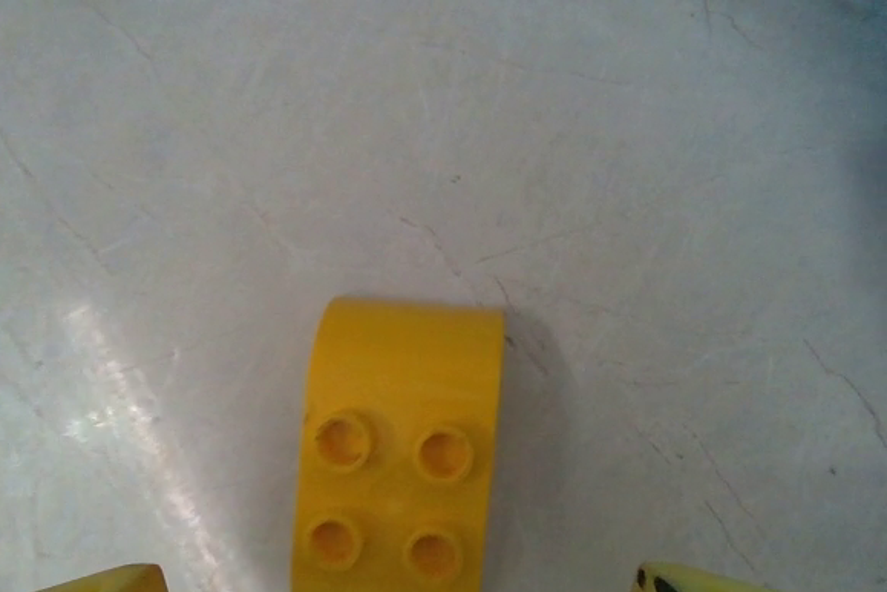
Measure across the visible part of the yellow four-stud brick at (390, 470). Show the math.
Actual size ≈ 3.1 cm
Opposite edges: (299, 462), (492, 480)
Size in the image = √((492 - 299)² + (480 - 462)²) = 194 px
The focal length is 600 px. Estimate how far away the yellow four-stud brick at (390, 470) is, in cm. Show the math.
Depth = focal length × actual size / size in the image = 600 × 3.1 / 194 = 9.6 cm
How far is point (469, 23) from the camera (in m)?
0.110
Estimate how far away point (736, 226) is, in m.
0.106
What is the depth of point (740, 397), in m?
0.107
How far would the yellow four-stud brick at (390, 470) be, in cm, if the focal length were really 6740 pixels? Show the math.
Depth = focal length × actual size / size in the image = 6740 × 3.1 / 194 = 107.7 cm
